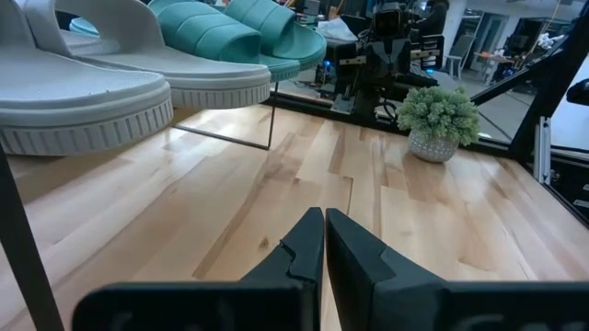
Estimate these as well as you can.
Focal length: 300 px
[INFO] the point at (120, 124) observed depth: 0.141 m
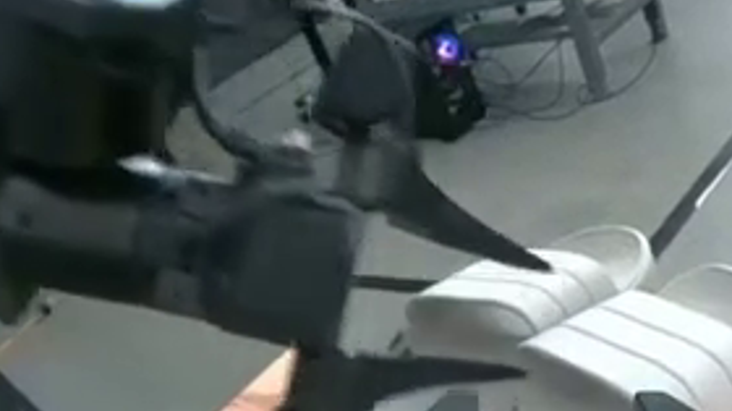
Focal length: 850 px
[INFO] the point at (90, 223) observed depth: 0.323 m
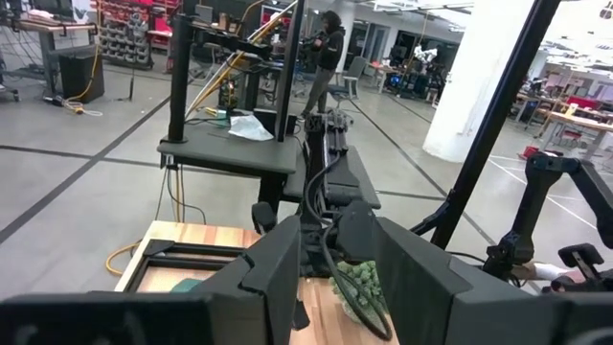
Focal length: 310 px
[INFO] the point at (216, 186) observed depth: 2.768 m
